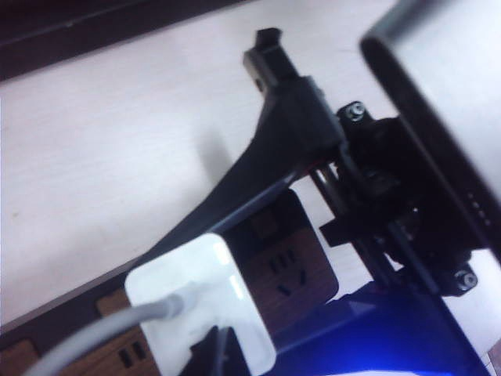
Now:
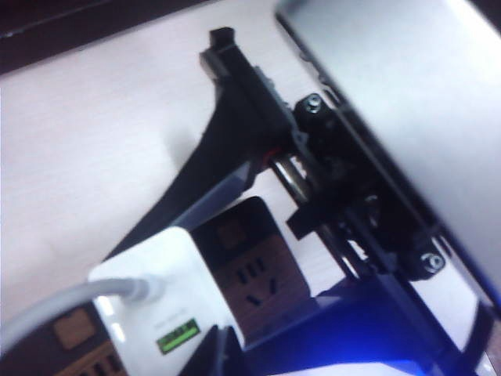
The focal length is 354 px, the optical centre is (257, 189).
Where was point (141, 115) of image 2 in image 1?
[172, 113]
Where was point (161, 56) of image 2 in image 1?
[193, 56]
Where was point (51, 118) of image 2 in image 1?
[86, 114]
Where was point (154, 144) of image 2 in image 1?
[184, 142]
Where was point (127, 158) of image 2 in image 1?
[159, 155]
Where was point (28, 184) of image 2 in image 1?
[63, 178]
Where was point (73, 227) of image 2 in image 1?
[105, 222]
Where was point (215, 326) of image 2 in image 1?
on the gripper
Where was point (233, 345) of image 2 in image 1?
on the gripper
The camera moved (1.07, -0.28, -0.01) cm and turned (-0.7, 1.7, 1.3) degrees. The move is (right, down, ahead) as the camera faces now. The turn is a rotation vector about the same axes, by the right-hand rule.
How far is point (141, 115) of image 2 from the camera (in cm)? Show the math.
Same point in image 1: (172, 113)
Lens distortion: small
Corrected for the turn = (172, 113) rotated by (0.7, -1.7, -1.3) degrees = (159, 110)
Parallax in x = 159 − 141 = 18 px
Pixels from centre = 159 − 257 = -98 px
Depth = (focal length × move right − pixels from centre × move ahead) / parallax = (354 × 1.07 − (-98) × (-0.01)) / 18 = (378.78 − 0.98) / 18 = 377.8 / 18 = 21.0 cm
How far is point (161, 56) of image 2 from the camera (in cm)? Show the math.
Same point in image 1: (193, 56)
Lens distortion: small
Corrected for the turn = (193, 56) rotated by (0.7, -1.7, -1.3) degrees = (179, 52)
Parallax in x = 179 − 161 = 18 px
Pixels from centre = 179 − 257 = -78 px
Depth = (focal length × move right − pixels from centre × move ahead) / parallax = (354 × 1.07 − (-78) × (-0.01)) / 18 = (378.78 − 0.78) / 18 = 378 / 18 = 21.0 cm
